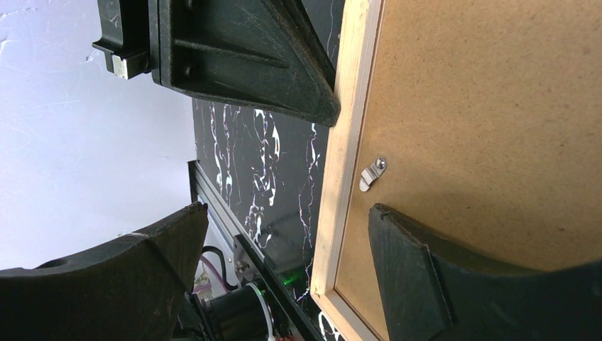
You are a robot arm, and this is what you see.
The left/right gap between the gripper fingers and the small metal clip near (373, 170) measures 4.3 centimeters right.
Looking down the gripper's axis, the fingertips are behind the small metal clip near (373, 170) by 1.4 centimeters.
